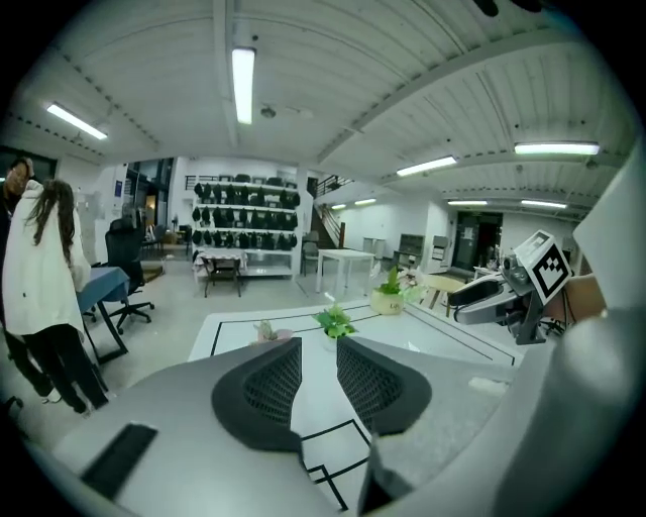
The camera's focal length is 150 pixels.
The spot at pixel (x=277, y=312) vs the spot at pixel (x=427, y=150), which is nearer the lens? The spot at pixel (x=277, y=312)
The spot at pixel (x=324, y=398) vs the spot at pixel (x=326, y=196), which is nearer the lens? The spot at pixel (x=324, y=398)
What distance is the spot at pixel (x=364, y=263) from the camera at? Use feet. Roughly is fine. 19 feet
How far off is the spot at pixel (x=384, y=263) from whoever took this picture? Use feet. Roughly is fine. 18 feet
